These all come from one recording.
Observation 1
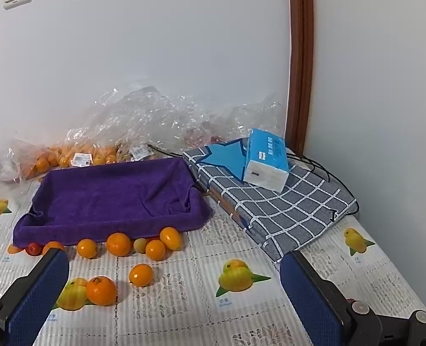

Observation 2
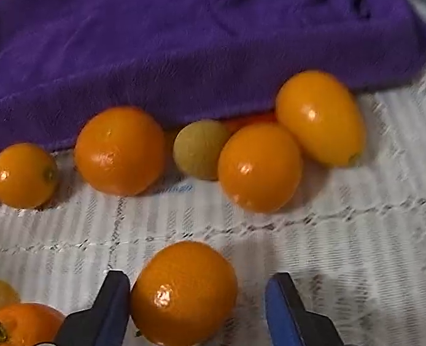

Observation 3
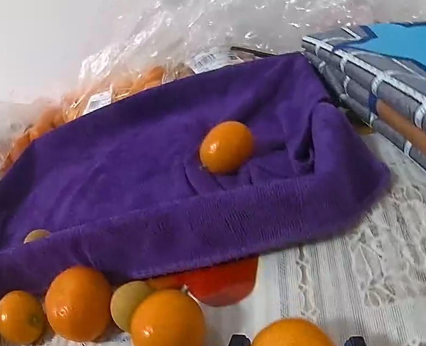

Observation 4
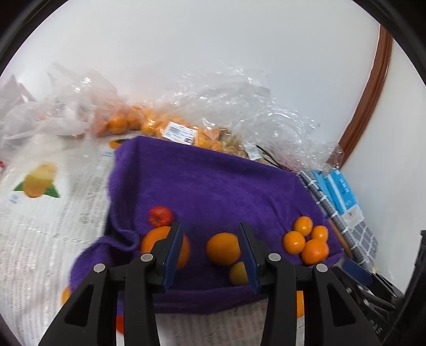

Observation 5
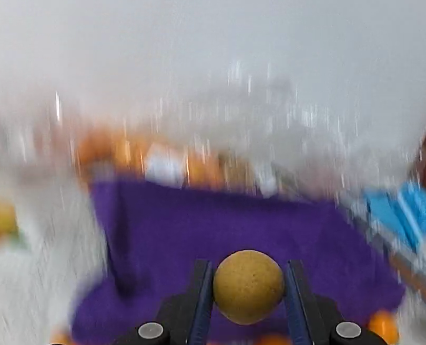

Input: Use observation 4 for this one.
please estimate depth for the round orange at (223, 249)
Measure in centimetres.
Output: 14
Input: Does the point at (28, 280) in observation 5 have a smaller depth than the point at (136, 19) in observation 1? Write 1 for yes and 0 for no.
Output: 1
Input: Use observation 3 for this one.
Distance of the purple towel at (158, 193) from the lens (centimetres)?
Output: 23
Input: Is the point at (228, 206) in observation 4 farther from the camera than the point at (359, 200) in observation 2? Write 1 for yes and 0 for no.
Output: 1
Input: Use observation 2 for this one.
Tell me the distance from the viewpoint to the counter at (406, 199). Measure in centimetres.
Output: 13
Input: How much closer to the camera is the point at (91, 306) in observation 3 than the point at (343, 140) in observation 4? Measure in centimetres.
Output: 35
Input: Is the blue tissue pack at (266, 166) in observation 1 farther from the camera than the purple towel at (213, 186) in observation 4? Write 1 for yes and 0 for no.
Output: 1
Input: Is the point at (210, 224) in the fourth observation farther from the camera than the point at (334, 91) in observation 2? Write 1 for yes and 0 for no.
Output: 1
